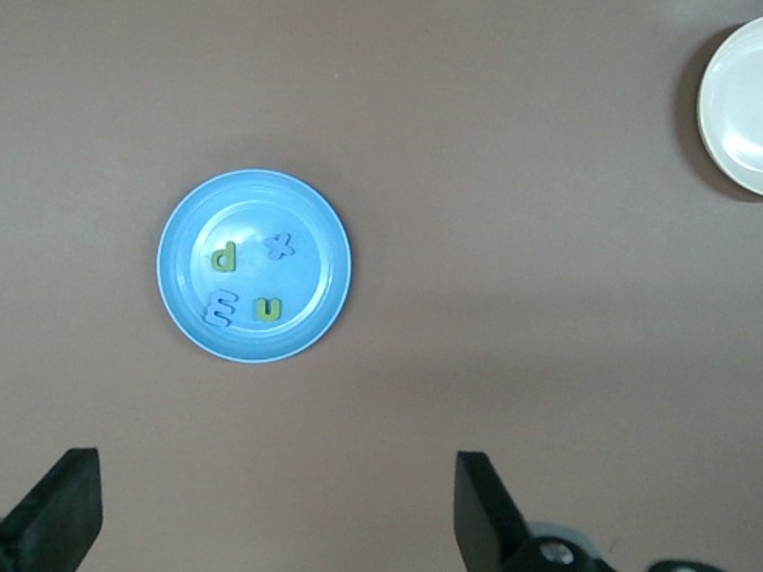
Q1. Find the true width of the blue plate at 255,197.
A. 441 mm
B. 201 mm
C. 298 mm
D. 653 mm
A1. B

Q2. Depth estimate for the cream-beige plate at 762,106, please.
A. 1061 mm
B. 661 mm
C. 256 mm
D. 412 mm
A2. B

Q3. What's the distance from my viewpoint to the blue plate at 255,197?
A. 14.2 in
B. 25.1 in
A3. B

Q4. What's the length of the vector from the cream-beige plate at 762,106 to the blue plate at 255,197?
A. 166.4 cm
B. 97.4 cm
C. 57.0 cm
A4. C

